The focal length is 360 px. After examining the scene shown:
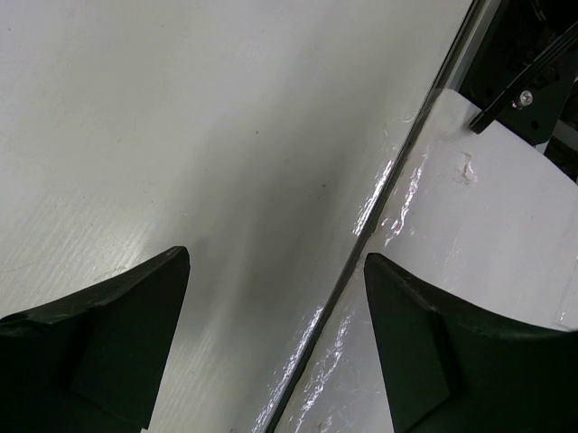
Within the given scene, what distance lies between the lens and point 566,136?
251 millimetres

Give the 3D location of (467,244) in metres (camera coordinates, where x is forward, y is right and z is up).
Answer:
(0.225, 0.114, -0.015)

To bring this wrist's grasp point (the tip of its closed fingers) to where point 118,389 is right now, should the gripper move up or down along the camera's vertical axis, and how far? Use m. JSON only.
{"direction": "down", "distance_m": 0.027}

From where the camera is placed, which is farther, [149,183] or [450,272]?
[450,272]

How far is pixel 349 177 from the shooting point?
0.701ft

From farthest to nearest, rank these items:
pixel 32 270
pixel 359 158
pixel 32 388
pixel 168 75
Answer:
1. pixel 359 158
2. pixel 168 75
3. pixel 32 270
4. pixel 32 388

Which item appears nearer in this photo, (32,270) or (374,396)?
(32,270)

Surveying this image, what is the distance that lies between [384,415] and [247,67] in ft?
0.71

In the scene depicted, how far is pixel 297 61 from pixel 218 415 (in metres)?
0.20

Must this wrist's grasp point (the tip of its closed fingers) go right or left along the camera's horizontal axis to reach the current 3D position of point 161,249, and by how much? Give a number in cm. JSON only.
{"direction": "left", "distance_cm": 6.2}

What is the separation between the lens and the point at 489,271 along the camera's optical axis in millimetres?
228

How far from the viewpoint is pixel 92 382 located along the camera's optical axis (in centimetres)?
7.9

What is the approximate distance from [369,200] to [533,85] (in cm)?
14.1

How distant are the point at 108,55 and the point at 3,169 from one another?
0.08 metres

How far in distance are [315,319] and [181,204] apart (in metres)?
0.10

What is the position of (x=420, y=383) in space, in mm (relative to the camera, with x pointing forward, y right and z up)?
(85, 32, -40)

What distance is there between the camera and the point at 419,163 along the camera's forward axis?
22.0 centimetres

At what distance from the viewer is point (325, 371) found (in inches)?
7.91

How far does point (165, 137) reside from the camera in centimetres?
19.1

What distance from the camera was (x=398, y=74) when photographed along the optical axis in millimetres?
225

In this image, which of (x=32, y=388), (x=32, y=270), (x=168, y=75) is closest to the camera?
(x=32, y=388)

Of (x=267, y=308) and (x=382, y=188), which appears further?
(x=382, y=188)

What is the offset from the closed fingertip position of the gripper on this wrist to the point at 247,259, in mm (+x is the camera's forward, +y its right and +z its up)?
(48, -17, -5)

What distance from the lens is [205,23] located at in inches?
7.87

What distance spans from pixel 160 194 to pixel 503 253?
0.22 m

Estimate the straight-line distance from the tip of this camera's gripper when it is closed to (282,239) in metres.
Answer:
0.05

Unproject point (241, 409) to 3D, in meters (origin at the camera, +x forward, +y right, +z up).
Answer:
(0.192, -0.026, -0.103)
